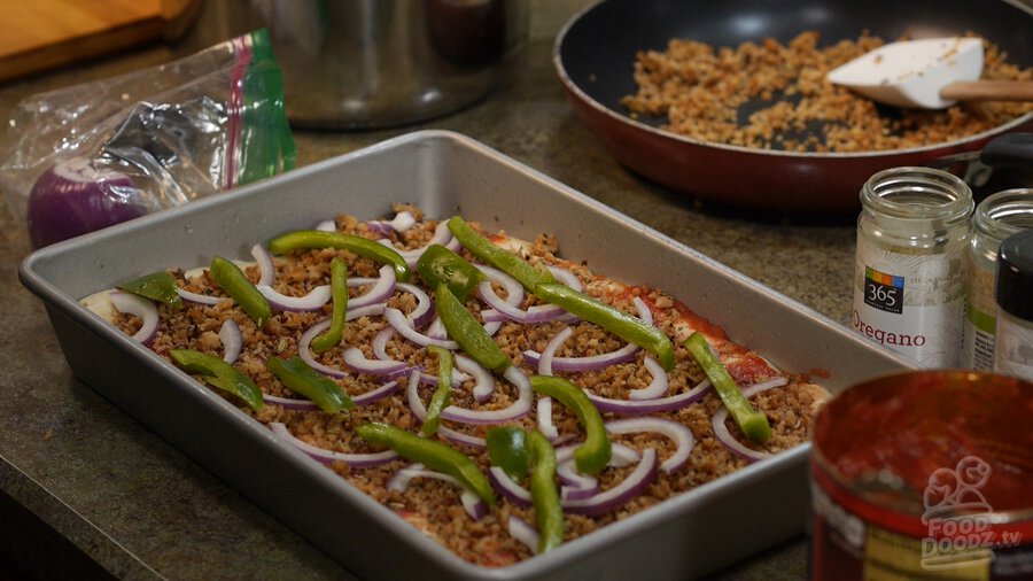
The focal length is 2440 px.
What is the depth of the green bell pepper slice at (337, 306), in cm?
118.3
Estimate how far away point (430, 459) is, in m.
1.066
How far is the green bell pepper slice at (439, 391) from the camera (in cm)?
111.4
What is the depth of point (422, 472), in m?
1.065
